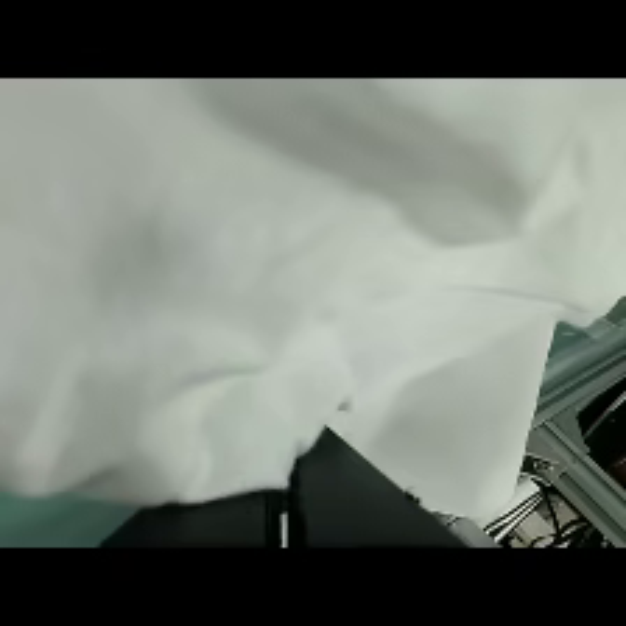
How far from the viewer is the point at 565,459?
0.40m
